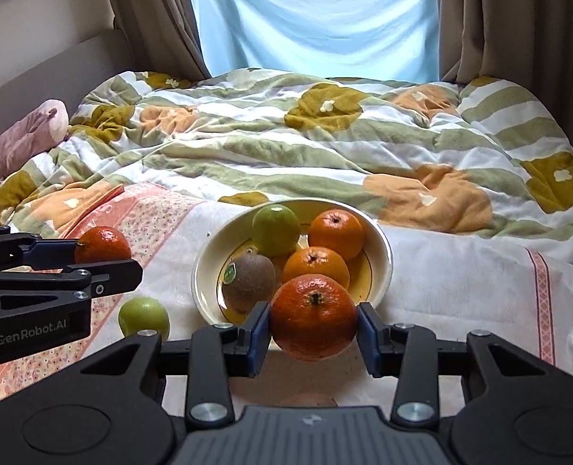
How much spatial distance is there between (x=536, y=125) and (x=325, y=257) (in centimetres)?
88.1

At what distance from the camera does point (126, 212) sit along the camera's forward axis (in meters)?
0.519

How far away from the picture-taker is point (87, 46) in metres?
1.306

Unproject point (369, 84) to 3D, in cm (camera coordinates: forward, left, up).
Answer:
(118.8, -29.8, 54.3)

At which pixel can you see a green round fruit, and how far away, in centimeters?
[275, 230], 36.9 centimeters

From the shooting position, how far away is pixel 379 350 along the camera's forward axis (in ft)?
0.319

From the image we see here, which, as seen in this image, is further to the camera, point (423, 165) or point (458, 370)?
point (423, 165)

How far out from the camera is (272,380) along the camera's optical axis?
28.9cm

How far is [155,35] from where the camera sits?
1455mm

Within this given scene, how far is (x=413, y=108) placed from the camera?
98.4cm

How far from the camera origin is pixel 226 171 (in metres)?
0.922

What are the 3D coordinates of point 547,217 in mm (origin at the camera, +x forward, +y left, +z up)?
(590, -544, 31)

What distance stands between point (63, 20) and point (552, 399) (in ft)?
6.247

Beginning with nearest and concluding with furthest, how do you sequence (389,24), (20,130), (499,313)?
(499,313), (20,130), (389,24)

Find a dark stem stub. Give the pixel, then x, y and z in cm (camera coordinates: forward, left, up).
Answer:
(316, 299), at (12.3, -1.1, -2.4)

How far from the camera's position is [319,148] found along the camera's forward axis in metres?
0.887

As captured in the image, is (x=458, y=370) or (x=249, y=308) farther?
(x=249, y=308)

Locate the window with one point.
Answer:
(320, 9)

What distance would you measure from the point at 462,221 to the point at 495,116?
1.624ft

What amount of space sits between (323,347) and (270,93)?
3.916 ft
